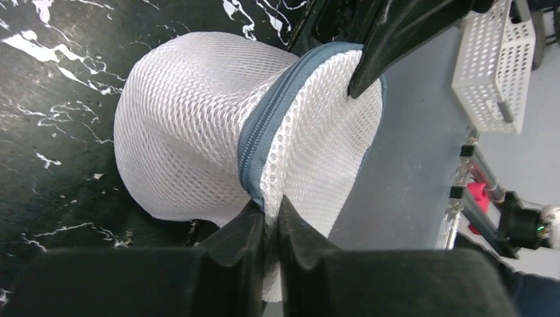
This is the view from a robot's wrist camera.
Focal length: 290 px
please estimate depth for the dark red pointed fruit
This photo doesn't show any dark red pointed fruit.

